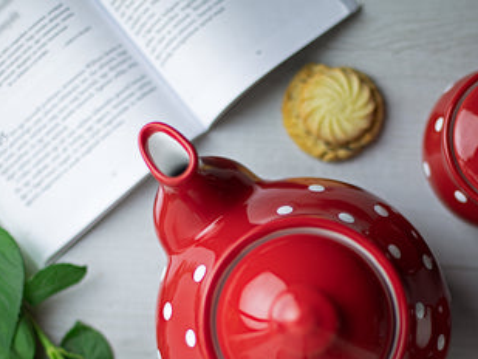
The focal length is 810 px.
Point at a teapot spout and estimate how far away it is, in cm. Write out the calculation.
Location: (189, 186)
Edges: (157, 123), (211, 231)
Span in the image = √((211 − 157)² + (231 − 123)²) = 121 px
True span ≈ 5.9 cm
Distance from the camera = focal length × true span ÷ span in the image = 810 × 5.9 ÷ 121 = 39.5 cm
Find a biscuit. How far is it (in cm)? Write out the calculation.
Location: (331, 112)
Edges: (283, 98), (381, 126)
Span in the image = √((381 − 283)² + (126 − 98)²) = 102 px
True span ≈ 6.3 cm
Distance from the camera = focal length × true span ÷ span in the image = 810 × 6.3 ÷ 102 = 50.0 cm
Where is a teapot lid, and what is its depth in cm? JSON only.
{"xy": [305, 321], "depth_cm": 32.8}
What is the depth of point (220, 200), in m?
0.396
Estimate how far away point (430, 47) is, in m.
0.522
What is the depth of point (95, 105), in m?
0.513
